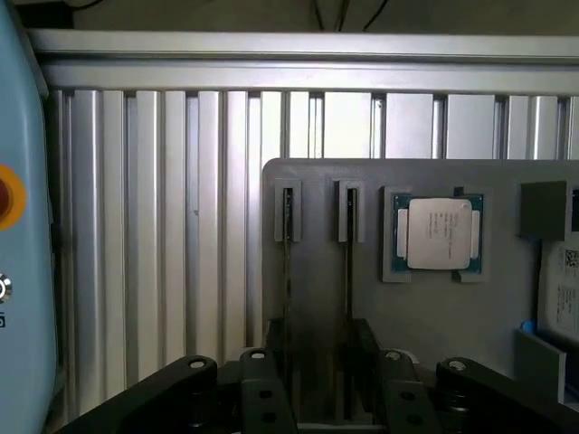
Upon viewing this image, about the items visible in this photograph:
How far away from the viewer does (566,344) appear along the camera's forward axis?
0.196 metres

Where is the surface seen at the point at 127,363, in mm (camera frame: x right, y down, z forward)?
(-108, 95, 236)

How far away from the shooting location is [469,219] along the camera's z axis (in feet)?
0.684

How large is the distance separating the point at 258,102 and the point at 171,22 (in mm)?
1019

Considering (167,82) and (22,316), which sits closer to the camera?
(22,316)

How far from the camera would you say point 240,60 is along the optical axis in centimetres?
23.0

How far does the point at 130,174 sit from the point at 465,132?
0.220 meters

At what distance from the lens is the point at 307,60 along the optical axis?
0.229m

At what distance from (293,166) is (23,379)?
0.195m

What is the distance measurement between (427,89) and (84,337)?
278 mm

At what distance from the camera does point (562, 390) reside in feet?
0.618

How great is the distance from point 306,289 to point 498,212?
0.425 feet

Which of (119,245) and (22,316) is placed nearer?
(22,316)

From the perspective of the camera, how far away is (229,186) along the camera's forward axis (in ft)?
0.763

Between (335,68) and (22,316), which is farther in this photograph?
(335,68)

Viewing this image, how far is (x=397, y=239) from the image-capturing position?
0.211 metres

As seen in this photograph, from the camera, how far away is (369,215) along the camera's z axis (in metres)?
0.221

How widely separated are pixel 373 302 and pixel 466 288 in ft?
0.196

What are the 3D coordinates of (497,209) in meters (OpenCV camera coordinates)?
(0.130, -0.007, 0.221)

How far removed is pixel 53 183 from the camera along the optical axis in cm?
23.1

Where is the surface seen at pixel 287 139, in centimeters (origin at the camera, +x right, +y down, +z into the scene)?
(-0.1, -5.3, 23.1)
